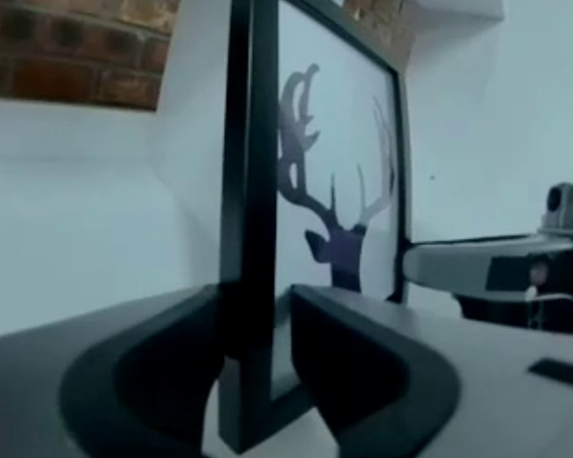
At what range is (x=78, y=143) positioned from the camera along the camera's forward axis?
0.262 meters

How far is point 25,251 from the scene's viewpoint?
155 millimetres

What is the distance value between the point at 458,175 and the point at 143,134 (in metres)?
0.753

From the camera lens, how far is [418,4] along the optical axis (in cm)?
61.5

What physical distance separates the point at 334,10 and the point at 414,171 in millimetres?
757

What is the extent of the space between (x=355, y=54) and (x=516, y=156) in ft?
2.329

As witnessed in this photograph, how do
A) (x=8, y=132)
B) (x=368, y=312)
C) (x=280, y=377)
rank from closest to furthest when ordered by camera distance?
(x=368, y=312), (x=280, y=377), (x=8, y=132)

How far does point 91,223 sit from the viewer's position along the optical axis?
20.8cm

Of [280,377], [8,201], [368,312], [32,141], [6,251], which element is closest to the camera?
[368,312]

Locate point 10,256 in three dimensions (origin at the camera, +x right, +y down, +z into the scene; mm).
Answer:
(-185, 32, 145)

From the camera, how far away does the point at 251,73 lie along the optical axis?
8.7 cm

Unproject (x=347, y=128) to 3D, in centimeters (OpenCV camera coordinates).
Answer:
(3.0, -4.7, 12.7)

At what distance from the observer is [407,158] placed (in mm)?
167

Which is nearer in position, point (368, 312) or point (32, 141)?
point (368, 312)

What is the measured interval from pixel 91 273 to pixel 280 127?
167 mm

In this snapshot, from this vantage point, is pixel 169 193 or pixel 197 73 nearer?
pixel 197 73

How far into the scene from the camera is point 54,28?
0.214 meters

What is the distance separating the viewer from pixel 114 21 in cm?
25.7

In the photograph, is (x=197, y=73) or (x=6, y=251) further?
(x=197, y=73)

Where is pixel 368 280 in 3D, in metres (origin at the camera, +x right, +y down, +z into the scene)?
(0.044, 0.029, 0.156)

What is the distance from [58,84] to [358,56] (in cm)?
37.2

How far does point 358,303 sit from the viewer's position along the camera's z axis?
9.2 cm

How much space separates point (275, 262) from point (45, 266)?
16.6cm
